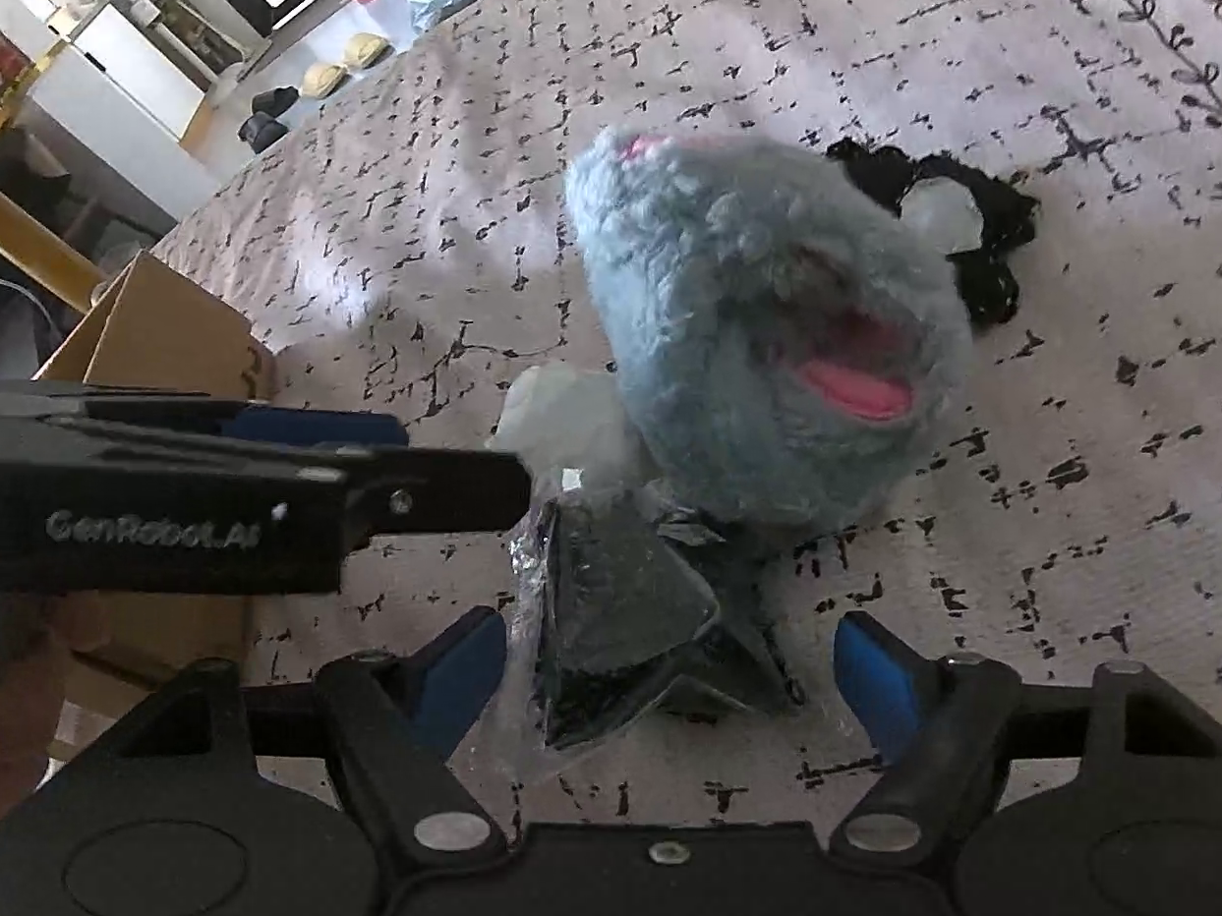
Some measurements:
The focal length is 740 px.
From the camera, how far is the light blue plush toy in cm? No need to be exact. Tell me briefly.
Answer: About 15 centimeters from the camera.
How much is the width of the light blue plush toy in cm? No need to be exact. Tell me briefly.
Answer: 8 centimeters
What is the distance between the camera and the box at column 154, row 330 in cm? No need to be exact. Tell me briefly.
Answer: 27 centimeters, roughly.
